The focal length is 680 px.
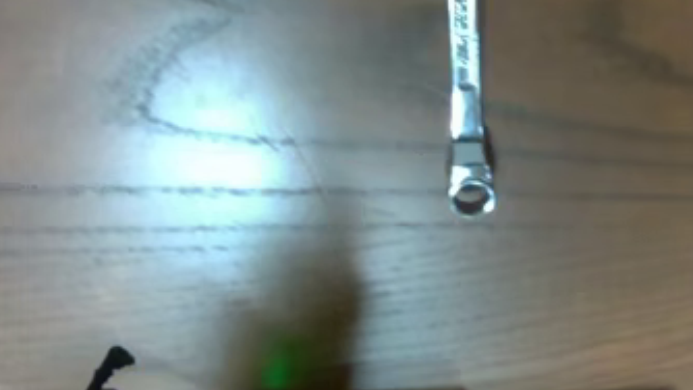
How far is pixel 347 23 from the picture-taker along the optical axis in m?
0.236

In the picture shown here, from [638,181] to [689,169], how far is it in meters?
0.021

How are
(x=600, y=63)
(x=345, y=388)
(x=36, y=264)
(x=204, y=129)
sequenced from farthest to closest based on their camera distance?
(x=345, y=388) > (x=36, y=264) > (x=204, y=129) > (x=600, y=63)

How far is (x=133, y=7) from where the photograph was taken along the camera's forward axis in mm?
238

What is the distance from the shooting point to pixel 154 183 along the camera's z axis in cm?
27.2

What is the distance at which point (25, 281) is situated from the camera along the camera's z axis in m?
0.299

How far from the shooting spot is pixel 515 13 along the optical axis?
229mm

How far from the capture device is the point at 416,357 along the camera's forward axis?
0.314 m

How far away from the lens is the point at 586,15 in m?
0.228

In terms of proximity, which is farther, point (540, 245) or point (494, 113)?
point (540, 245)

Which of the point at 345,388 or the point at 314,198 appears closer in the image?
the point at 314,198

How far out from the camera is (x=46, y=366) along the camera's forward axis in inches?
12.76

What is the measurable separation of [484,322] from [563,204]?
0.226 ft

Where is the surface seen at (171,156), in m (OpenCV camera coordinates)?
(-0.064, -0.014, 0.266)

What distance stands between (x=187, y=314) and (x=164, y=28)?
0.126 m

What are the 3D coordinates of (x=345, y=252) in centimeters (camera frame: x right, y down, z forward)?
(0.1, 2.4, 28.5)

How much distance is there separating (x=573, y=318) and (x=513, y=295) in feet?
0.106

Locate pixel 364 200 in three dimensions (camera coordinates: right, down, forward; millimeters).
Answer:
(8, 2, 271)

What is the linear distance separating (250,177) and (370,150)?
4.8 cm

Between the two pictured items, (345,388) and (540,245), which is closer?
(540,245)

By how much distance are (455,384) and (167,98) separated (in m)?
0.184

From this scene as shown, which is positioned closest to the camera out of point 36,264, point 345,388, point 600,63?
point 600,63

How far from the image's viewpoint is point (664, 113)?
24.4cm
